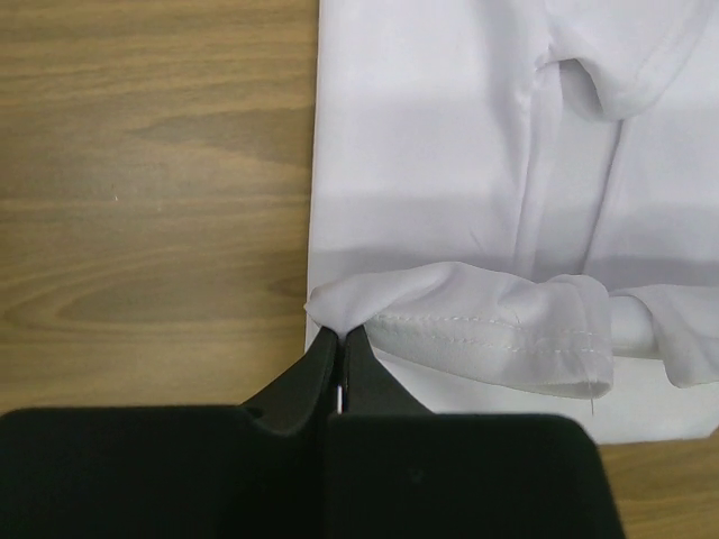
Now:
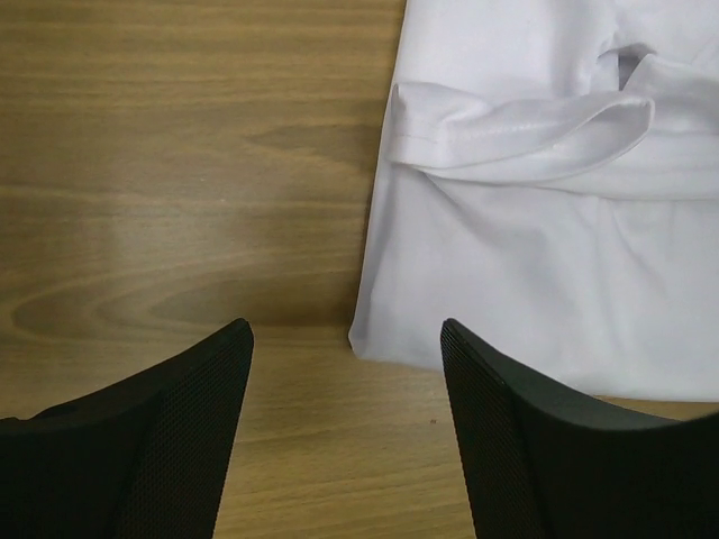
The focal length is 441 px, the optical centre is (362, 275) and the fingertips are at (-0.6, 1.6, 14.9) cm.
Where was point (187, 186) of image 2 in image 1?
[77, 189]
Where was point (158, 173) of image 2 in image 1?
[43, 176]
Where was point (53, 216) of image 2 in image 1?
out of view
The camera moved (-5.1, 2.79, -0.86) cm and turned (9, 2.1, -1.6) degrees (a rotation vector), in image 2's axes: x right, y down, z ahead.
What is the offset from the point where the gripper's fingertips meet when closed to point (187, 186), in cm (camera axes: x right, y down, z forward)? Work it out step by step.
Same point in image 1: (77, 189)
Lens distortion: small
Without the rotation = (77, 189) rotated by (-9, -2.1, 1.6) degrees = (61, 250)
Shift in x = 61 − 187 = -126 px
Pixels from centre = 61 − 362 = -301 px
Depth = (focal length × move right − pixels from centre × move ahead) / shift = (441 × (-5.1) − (-301) × (-0.86)) / (-126) = (-2249.1 − 258.86) / (-126) = -2507.96 / (-126) = 19.9 cm
Right of the camera = (x − centre x) × depth / focal length = (187 − 362) × 19.9 / 441 = -7.9 cm
Down from the camera = (y − centre y) × depth / focal length = (186 − 275) × 19.9 / 441 = -4.0 cm
From the fingertips = (right, down, depth) − fingertips = (-7.9, -4.0, 19.9) − (-0.6, 1.6, 14.9) = (-7.3, -5.6, 5.0) cm
Between the fingers? no
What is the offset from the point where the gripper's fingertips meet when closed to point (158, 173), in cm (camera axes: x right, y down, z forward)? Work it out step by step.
Same point in image 1: (43, 176)
Lens distortion: small
Without the rotation = (43, 176) rotated by (-9, -2.1, 1.6) degrees = (28, 236)
Shift in x = 28 − 158 = -130 px
Pixels from centre = 28 − 362 = -334 px
Depth = (focal length × move right − pixels from centre × move ahead) / shift = (441 × (-5.1) − (-334) × (-0.86)) / (-130) = (-2249.1 − 287.24) / (-130) = -2536.34 / (-130) = 19.5 cm
Right of the camera = (x − centre x) × depth / focal length = (158 − 362) × 19.5 / 441 = -9.0 cm
Down from the camera = (y − centre y) × depth / focal length = (173 − 275) × 19.5 / 441 = -4.5 cm
From the fingertips = (right, down, depth) − fingertips = (-9.0, -4.5, 19.5) − (-0.6, 1.6, 14.9) = (-8.4, -6.1, 4.6) cm
Between the fingers? no
